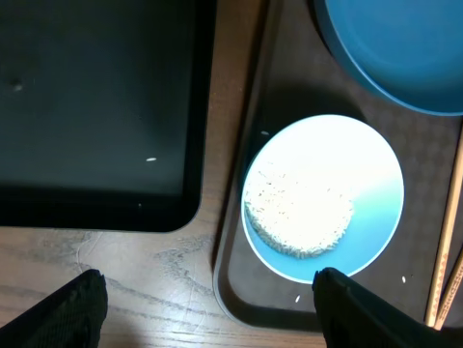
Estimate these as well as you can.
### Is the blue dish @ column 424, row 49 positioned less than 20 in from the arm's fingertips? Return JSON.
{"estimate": true}

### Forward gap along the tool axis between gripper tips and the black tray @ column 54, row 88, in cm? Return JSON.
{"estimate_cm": 16.0}

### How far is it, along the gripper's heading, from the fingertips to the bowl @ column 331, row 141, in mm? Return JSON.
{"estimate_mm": 152}

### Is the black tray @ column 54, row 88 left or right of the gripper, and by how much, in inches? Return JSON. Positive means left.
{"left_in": 4.4}

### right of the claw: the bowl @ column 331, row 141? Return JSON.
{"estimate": true}

